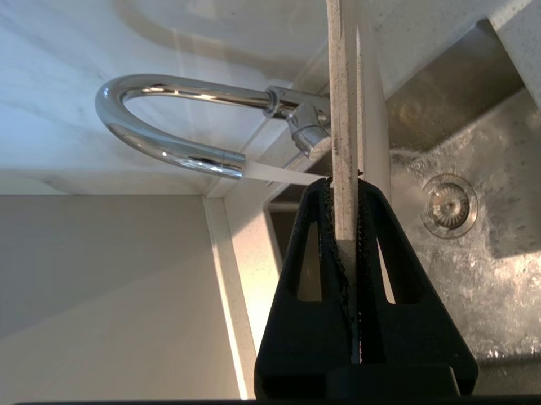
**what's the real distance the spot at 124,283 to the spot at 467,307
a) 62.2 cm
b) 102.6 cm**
a

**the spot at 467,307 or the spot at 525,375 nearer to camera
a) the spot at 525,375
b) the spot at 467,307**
a

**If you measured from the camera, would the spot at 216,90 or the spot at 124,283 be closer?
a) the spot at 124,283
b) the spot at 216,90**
b

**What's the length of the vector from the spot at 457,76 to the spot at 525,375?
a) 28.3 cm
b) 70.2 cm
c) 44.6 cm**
c

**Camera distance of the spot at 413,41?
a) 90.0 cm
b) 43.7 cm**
b

